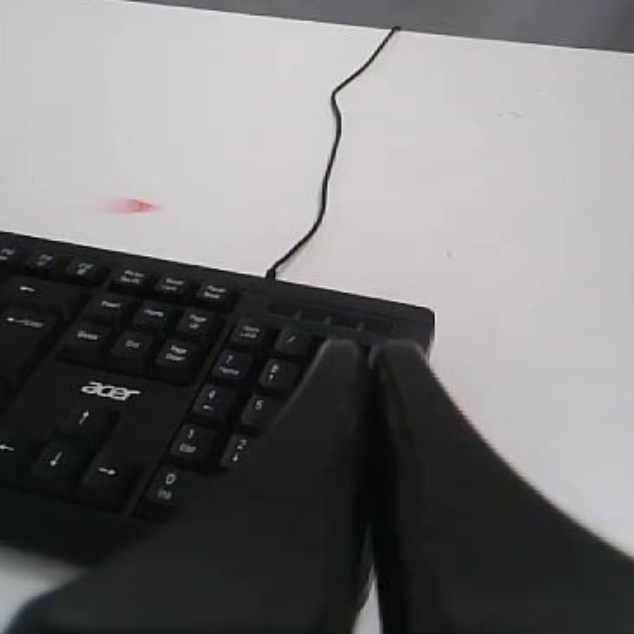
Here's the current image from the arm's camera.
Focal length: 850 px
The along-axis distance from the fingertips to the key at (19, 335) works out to 8 in.
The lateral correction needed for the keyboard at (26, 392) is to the left.
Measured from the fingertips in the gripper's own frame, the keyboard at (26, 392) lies 5 in left, 4 in down and 7 in forward.
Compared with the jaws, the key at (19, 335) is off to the left.
